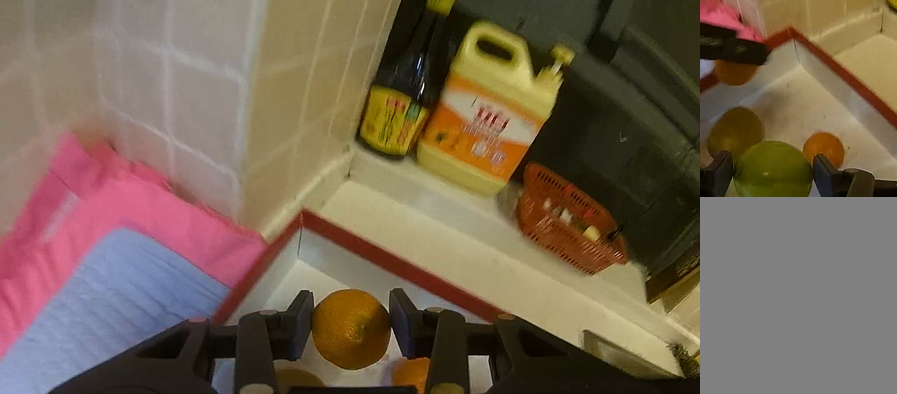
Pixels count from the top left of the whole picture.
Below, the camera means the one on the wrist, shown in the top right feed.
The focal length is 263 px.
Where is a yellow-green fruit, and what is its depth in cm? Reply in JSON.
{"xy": [736, 131], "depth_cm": 26.5}
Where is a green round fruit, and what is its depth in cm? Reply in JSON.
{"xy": [773, 178], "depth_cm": 11.9}
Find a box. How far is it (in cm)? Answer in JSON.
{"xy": [877, 99], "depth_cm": 22.8}
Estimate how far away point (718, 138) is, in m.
0.264
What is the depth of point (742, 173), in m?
0.125
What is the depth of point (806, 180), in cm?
12.5
